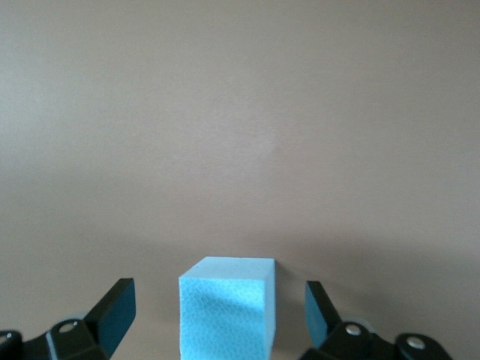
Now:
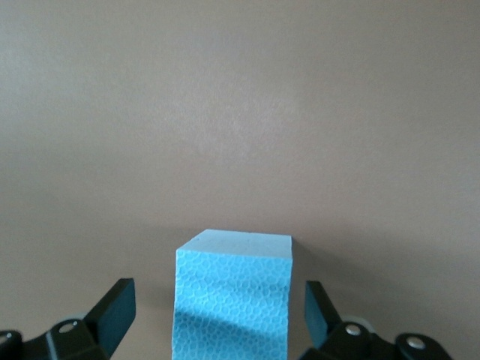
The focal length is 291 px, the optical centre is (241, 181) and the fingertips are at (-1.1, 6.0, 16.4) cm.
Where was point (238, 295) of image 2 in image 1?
[227, 310]
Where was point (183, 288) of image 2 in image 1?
[186, 306]
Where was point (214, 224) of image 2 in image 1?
[211, 246]
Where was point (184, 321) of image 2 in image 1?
[188, 331]
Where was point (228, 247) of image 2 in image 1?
[219, 272]
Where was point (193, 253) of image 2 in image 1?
[191, 279]
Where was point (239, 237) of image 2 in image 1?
[230, 262]
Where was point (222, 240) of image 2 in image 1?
[216, 266]
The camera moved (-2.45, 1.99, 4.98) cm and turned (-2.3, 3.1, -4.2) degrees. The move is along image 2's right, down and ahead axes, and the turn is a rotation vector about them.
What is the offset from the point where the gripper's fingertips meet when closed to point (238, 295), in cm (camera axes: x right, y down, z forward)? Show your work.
Same point in image 1: (227, 310)
Lens distortion: small
Corrected for the turn = (227, 310) rotated by (2.3, -3.1, 4.2) degrees = (203, 295)
Shift in x = 203 − 238 = -35 px
Pixels from centre = 203 − 241 = -38 px
Depth = (focal length × move right − pixels from centre × move ahead) / shift = (291 × (-2.45) − (-38) × 4.98) / (-35) = (-712.95 − (-189.24)) / (-35) = -523.71 / (-35) = 15.0 cm
Right of the camera = (x − centre x) × depth / focal length = (238 − 241) × 15.0 / 291 = -0.2 cm
Down from the camera = (y − centre y) × depth / focal length = (295 − 181) × 15.0 / 291 = 5.9 cm
From the fingertips = (right, down, depth) − fingertips = (-0.2, 5.9, 15.0) − (-1.1, 6.0, 16.4) = (0.9, -0.1, -1.4) cm
Between the fingers? yes
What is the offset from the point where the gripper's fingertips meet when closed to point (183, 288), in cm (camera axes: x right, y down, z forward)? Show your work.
Same point in image 1: (186, 306)
Lens distortion: small
Corrected for the turn = (186, 306) rotated by (2.3, -3.1, 4.2) degrees = (162, 289)
Shift in x = 162 − 183 = -21 px
Pixels from centre = 162 − 241 = -79 px
Depth = (focal length × move right − pixels from centre × move ahead) / shift = (291 × (-2.45) − (-79) × 4.98) / (-21) = (-712.95 − (-393.42)) / (-21) = -319.53 / (-21) = 15.2 cm
Right of the camera = (x − centre x) × depth / focal length = (183 − 241) × 15.2 / 291 = -3.0 cm
Down from the camera = (y − centre y) × depth / focal length = (288 − 181) × 15.2 / 291 = 5.6 cm
From the fingertips = (right, down, depth) − fingertips = (-3.0, 5.6, 15.2) − (-1.1, 6.0, 16.4) = (-1.9, -0.4, -1.2) cm
Between the fingers? yes
